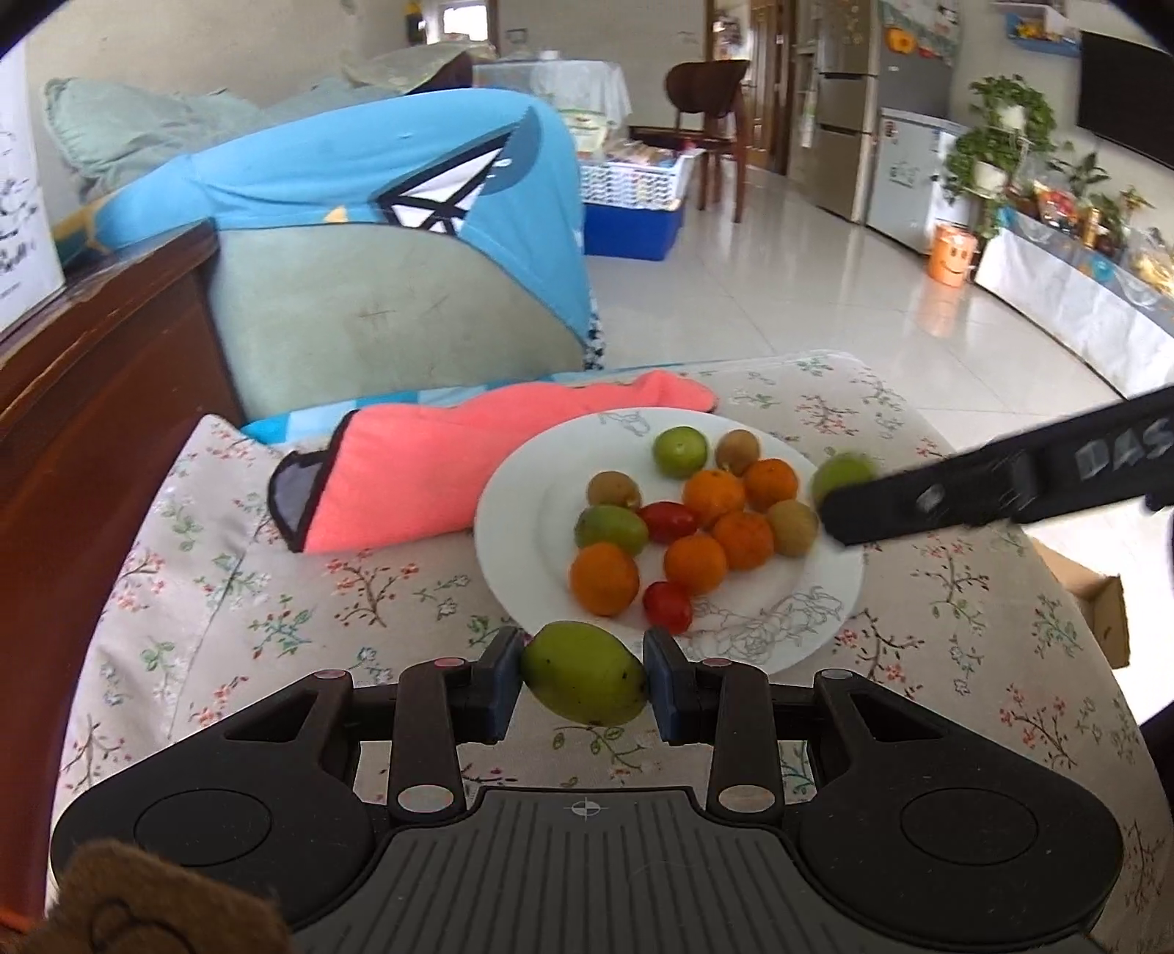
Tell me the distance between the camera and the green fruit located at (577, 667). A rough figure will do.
The camera depth at the green fruit located at (577, 667) is 5 in.
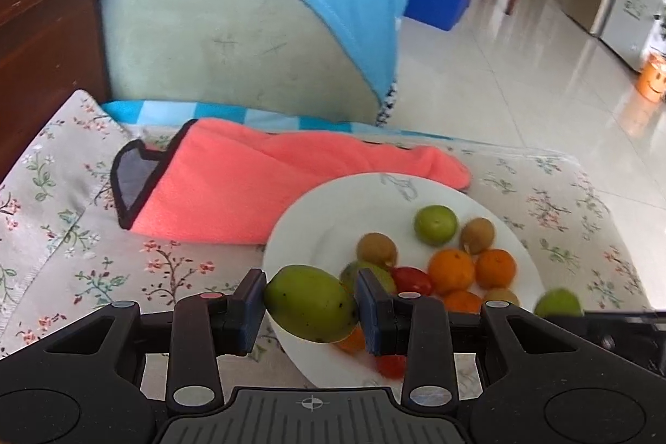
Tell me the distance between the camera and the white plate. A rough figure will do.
The camera depth at the white plate is 11 in.
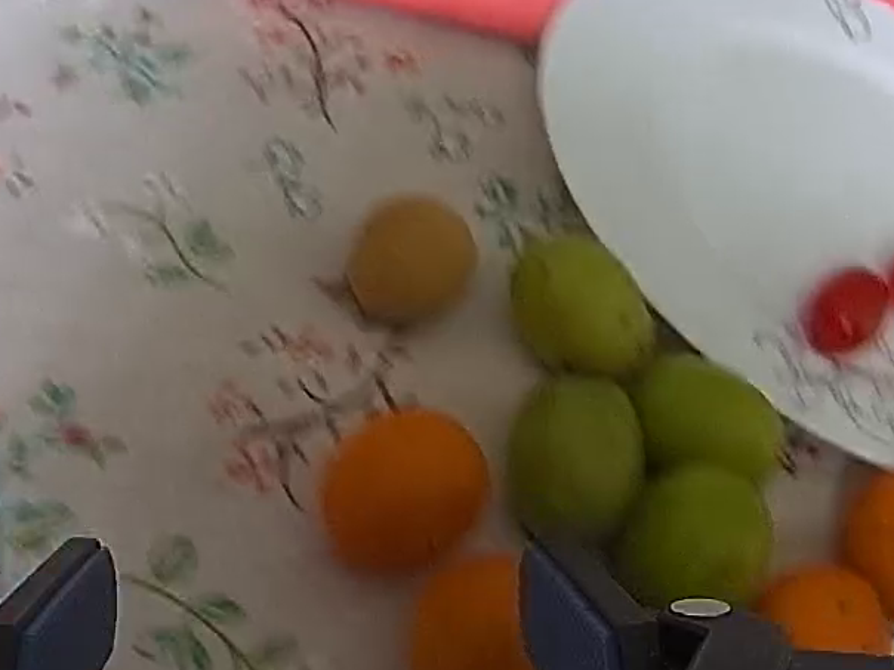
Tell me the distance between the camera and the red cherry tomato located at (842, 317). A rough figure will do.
The camera depth at the red cherry tomato located at (842, 317) is 10 in.
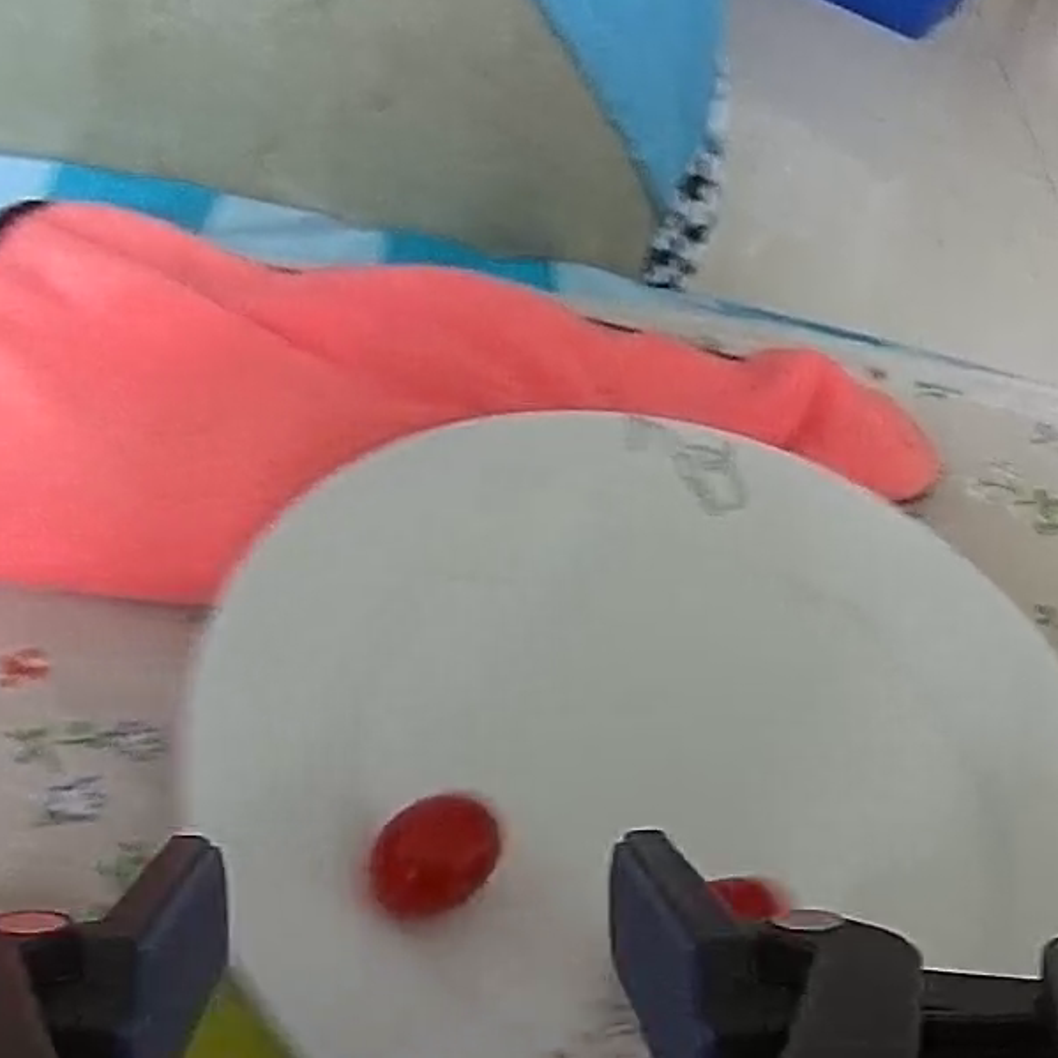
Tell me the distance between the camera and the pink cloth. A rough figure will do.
The camera depth at the pink cloth is 11 in.
